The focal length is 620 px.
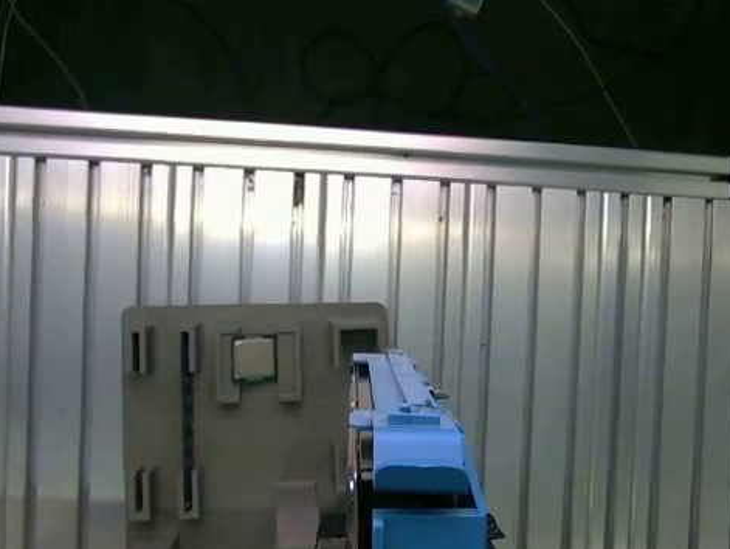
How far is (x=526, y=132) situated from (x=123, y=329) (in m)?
1.159

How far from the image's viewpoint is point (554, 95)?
1.431 meters

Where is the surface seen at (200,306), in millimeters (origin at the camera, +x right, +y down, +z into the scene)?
(-128, 25, 478)

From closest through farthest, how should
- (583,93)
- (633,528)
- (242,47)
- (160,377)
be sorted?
(160,377)
(633,528)
(242,47)
(583,93)

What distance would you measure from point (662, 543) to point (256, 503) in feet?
1.173

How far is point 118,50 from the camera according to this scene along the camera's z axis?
131.4 centimetres

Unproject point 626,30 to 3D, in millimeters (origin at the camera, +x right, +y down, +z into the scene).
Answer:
(611, -569, 1454)

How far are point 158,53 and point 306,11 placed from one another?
329 mm

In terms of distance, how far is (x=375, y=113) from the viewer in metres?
1.380

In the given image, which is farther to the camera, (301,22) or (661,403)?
(301,22)

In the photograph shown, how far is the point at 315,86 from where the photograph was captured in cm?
136.4

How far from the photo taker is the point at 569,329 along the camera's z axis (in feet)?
1.723

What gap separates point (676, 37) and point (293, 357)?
1413 mm

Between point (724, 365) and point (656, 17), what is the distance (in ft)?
3.952

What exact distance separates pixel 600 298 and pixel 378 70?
98.7 centimetres

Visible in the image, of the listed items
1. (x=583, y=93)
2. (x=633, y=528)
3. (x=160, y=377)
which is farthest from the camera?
(x=583, y=93)

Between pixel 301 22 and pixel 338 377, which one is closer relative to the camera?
pixel 338 377

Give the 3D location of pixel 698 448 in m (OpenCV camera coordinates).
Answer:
(0.297, 0.155, 0.538)

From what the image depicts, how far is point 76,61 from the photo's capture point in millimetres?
1304

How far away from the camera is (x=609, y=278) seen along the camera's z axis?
53.1cm

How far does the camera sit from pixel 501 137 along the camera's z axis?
1416mm

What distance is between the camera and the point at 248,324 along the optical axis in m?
0.480

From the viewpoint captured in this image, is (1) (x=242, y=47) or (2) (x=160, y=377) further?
(1) (x=242, y=47)
